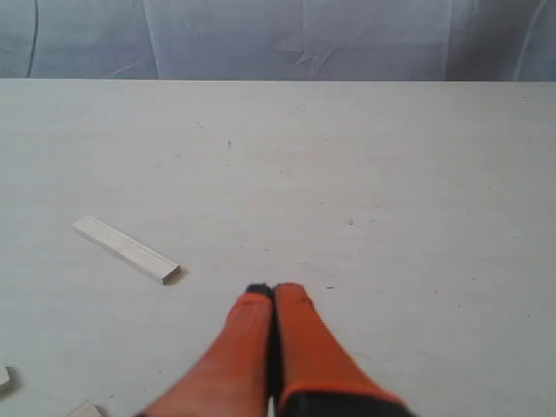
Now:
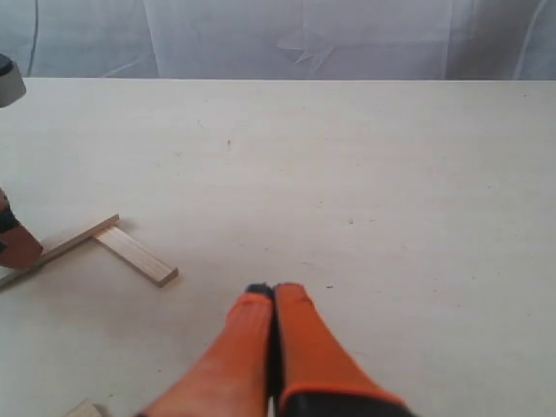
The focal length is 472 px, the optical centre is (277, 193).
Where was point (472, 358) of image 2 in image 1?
[473, 359]
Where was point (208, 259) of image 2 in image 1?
[209, 260]
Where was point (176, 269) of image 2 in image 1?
[178, 268]
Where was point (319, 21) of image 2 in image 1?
[319, 22]
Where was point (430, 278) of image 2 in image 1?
[431, 278]
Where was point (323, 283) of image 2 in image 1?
[323, 284]
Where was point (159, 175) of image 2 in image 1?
[160, 176]
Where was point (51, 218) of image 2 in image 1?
[51, 219]
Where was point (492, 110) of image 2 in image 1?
[491, 111]
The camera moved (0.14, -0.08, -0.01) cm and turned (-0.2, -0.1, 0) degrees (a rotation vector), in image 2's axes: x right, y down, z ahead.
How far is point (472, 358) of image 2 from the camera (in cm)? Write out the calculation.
Same point in image 1: (473, 359)
Lens distortion: small
Corrected for the turn = (473, 359) rotated by (0.2, 0.1, 0) degrees = (474, 357)
Disparity in x = 474 - 472 = 2 px, too small to triangulate
Estimated depth ≈ 30.3 cm
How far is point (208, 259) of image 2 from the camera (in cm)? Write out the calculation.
Same point in image 1: (209, 260)
Lens distortion: small
Corrected for the turn = (209, 260) rotated by (0.2, 0.1, 0) degrees = (210, 258)
Disparity in x = 210 - 208 = 2 px, too small to triangulate
Estimated depth ≈ 38.2 cm
